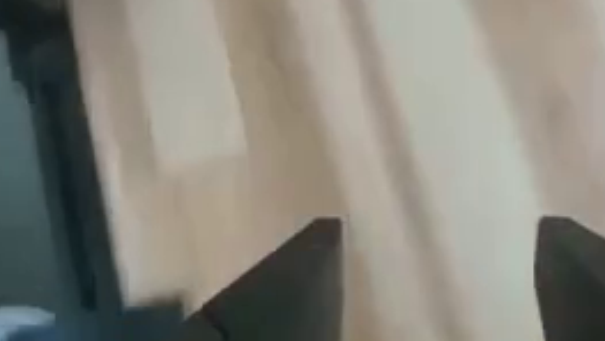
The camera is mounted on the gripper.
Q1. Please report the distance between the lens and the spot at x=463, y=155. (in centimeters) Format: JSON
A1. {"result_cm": 24.6}

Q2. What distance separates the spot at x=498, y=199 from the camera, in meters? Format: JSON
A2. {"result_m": 0.241}

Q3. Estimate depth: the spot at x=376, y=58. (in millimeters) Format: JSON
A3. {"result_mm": 259}

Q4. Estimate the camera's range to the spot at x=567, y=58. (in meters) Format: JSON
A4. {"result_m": 0.243}

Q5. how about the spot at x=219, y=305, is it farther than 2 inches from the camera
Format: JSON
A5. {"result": true}

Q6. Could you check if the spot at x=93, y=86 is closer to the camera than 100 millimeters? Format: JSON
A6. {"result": false}

